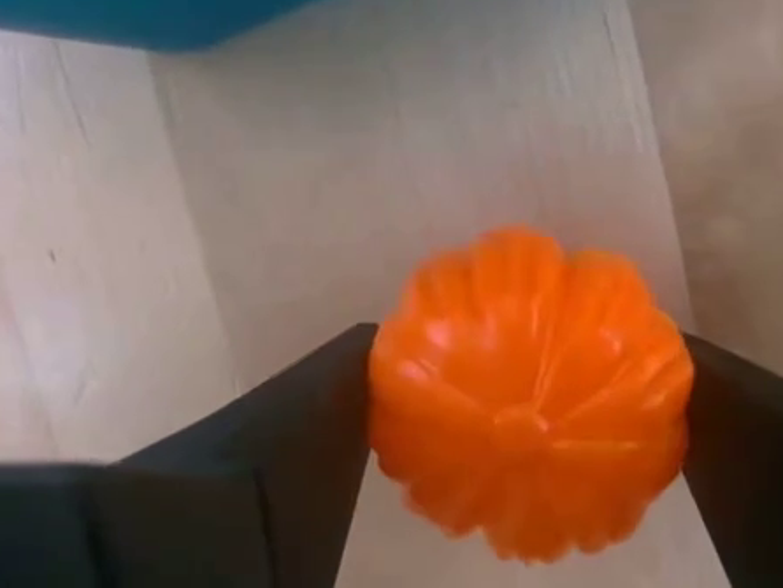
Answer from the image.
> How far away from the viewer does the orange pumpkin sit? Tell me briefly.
Looks like 80 millimetres.
